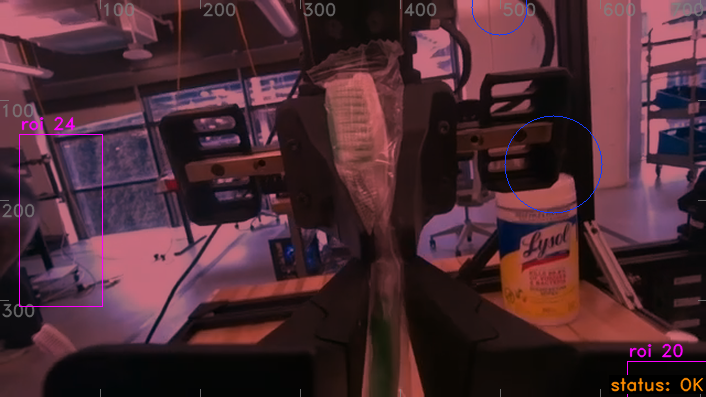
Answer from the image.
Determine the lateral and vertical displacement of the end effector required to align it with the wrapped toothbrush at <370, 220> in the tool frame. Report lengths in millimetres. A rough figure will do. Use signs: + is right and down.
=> (-6, -15)
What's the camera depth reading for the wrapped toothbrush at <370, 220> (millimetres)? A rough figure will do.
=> 102
